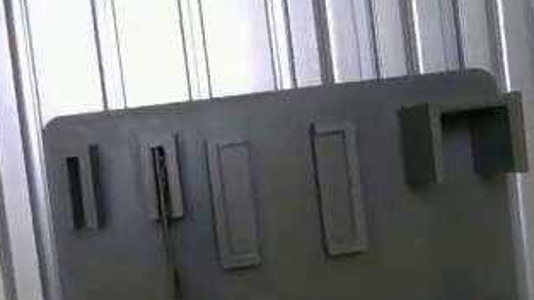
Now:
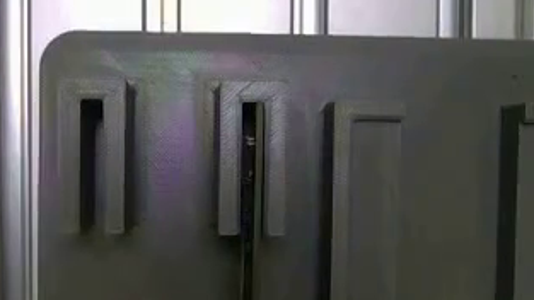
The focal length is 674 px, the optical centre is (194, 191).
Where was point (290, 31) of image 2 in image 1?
[186, 97]
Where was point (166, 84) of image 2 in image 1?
[115, 139]
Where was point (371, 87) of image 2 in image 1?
[232, 125]
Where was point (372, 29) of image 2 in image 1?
[233, 90]
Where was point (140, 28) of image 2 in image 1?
[100, 106]
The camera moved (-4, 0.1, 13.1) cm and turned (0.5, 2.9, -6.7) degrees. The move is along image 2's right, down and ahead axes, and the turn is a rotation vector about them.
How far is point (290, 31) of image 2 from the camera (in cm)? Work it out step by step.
In image 1: (186, 97)
Lens distortion: small
Corrected for the turn = (186, 97) rotated by (-0.5, -2.9, 6.7) degrees = (163, 101)
Shift in x = 163 − 290 = -127 px
Pixels from centre = 163 − 194 = -31 px
Depth = (focal length × move right − pixels from centre × move ahead) / shift = (674 × (-4) − (-31) × 13.1) / (-127) = (-2696 − (-406.1)) / (-127) = -2289.9 / (-127) = 18.0 cm
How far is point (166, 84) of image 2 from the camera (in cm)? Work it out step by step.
In image 1: (115, 139)
Lens distortion: small
Corrected for the turn = (115, 139) rotated by (-0.5, -2.9, 6.7) degrees = (87, 134)
Shift in x = 87 − 166 = -79 px
Pixels from centre = 87 − 194 = -107 px
Depth = (focal length × move right − pixels from centre × move ahead) / shift = (674 × (-4) − (-107) × 13.1) / (-79) = (-2696 − (-1401.7)) / (-79) = -1294.3 / (-79) = 16.4 cm
